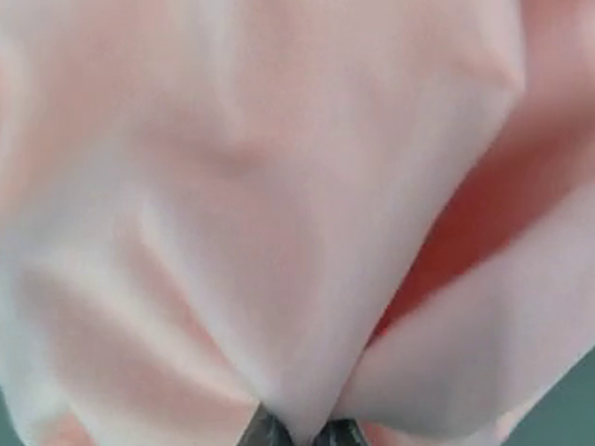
Find out if pixel x=298, y=172 is farther than 30 centimeters from the camera
(Y/N)
N

Distance of pixel x=69, y=33 relative to pixel x=536, y=37 in centimeters? Round it.
11

More than 9 centimeters between the camera and pixel x=536, y=37? (Y/N)
Y

Does pixel x=197, y=248 lie beyond 8 centimeters of the camera? (Y/N)
Y

Estimate depth: pixel x=264, y=65. Answer in centimeters. Round it.
17

Work out how far pixel x=134, y=162 is from the camera's viewpoint. Answer in centimeters. Round it.
18

I'm checking: pixel x=277, y=149 further than 30 centimeters from the camera? (Y/N)
N

